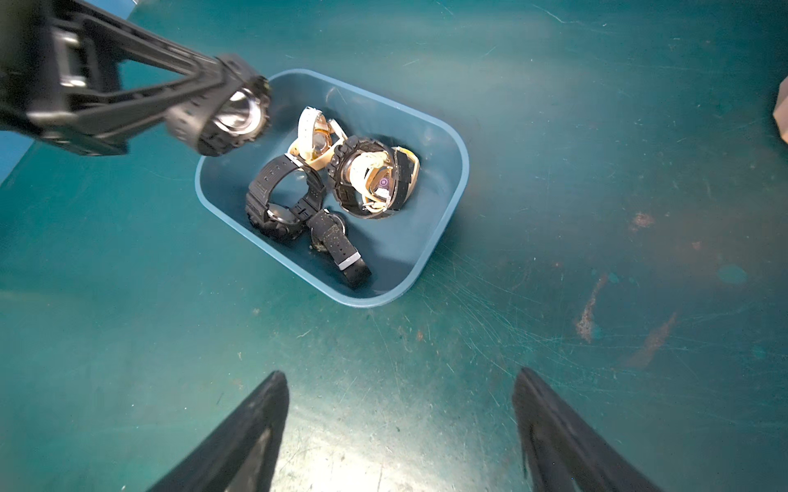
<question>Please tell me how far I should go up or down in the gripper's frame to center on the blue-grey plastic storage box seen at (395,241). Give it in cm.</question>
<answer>4.2 down</answer>
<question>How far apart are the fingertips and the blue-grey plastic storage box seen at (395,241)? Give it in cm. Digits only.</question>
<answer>19.3</answer>
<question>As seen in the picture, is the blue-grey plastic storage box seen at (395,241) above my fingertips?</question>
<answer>yes</answer>
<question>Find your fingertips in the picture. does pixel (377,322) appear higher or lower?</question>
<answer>higher</answer>
